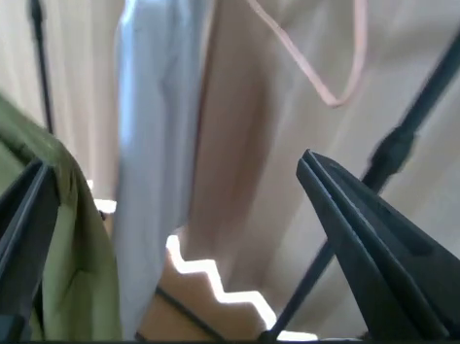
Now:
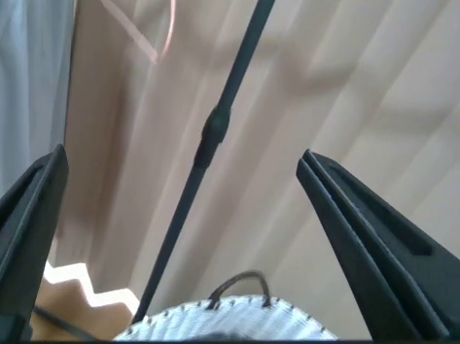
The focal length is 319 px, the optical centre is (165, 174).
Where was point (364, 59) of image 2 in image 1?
out of view
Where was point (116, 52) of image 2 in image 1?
[257, 51]
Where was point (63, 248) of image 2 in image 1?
[195, 243]
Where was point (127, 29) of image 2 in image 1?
[271, 24]
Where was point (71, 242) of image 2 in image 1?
[202, 238]
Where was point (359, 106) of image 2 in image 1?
out of view
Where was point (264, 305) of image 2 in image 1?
out of view
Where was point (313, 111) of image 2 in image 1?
out of view
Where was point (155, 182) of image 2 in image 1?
[295, 188]
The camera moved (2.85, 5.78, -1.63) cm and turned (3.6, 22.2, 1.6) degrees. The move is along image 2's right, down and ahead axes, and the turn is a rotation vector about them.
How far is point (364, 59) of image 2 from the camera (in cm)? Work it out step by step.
Match in image 1: out of view, so can't triangulate
Depth ≈ 59.0 cm
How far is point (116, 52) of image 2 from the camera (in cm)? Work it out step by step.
Match in image 1: (257, 51)
Lens distortion: small
With the camera's turn undone = (257, 51) rotated by (-3.6, -22.2, -1.6) degrees = (127, 76)
Parallax in y = 76 - 52 = 24 px
Pixels from centre = 76 - 174 = -98 px
Depth = (focal length * move down - pixels from centre * move ahead) / parallax = (319 * 5.78 - (-98) * (-1.63)) / 24 = (1843.82 - 159.74) / 24 = 1684.08 / 24 = 70.2 cm
